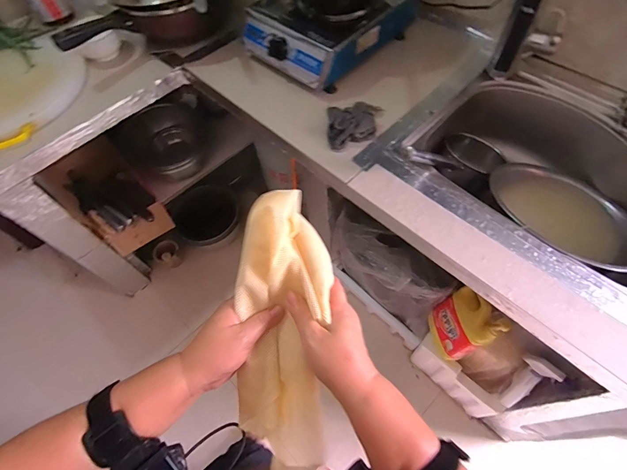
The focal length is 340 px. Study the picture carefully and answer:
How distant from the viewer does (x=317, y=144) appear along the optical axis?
0.758 metres

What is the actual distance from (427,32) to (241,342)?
0.930 meters

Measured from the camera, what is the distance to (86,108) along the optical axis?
35.09 inches

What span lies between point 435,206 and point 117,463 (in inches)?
23.04

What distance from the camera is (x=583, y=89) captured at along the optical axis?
2.500 feet

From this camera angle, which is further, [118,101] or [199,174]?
[199,174]

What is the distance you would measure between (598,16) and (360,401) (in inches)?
36.04

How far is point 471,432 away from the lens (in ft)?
3.813

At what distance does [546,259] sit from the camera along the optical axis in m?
0.582

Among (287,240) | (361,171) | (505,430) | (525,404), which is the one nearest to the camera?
(287,240)

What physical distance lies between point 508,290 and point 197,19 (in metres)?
0.987

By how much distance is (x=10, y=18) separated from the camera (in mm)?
1072

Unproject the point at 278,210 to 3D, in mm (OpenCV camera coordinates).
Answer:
(-33, -23, 320)

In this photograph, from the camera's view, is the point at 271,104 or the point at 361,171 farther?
the point at 271,104

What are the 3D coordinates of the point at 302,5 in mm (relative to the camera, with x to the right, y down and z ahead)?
(-26, -570, 852)

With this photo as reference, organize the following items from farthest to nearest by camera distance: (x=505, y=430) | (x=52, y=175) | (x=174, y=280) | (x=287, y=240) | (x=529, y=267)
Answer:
(x=174, y=280), (x=52, y=175), (x=505, y=430), (x=529, y=267), (x=287, y=240)

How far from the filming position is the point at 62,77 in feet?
2.991

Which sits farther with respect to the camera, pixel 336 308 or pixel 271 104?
pixel 271 104

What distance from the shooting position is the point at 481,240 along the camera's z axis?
60.9 cm

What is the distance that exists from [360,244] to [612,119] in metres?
0.626

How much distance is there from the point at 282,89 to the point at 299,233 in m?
0.623

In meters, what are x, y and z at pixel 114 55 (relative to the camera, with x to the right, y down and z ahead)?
(-0.565, -0.509, 0.975)

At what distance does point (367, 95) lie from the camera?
0.810 meters
